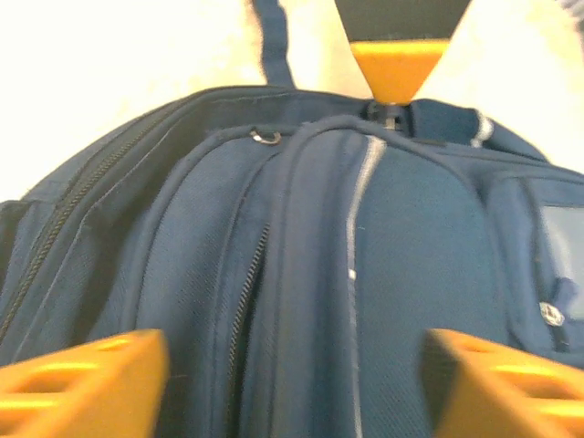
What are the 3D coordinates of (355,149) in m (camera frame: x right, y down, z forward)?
(0.023, -0.026, 0.134)

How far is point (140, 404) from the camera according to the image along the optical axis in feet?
0.265

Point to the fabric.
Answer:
(401, 274)

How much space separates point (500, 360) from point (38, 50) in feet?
0.766

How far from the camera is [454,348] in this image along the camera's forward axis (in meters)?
0.079

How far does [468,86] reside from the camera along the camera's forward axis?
37.5 cm

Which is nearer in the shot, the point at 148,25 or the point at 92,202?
the point at 92,202

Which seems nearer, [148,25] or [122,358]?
[122,358]

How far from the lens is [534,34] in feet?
1.568

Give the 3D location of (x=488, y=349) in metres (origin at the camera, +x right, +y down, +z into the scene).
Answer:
(0.044, 0.029, 0.079)

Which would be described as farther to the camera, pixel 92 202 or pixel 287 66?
pixel 287 66

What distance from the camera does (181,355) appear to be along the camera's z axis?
0.352 feet

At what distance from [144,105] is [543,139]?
44.0 centimetres

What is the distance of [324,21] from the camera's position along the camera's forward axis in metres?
0.292

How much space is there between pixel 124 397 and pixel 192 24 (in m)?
0.226

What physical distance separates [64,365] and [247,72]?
0.695ft

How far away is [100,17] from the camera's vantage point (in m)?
0.200

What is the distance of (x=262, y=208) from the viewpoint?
5.01 inches
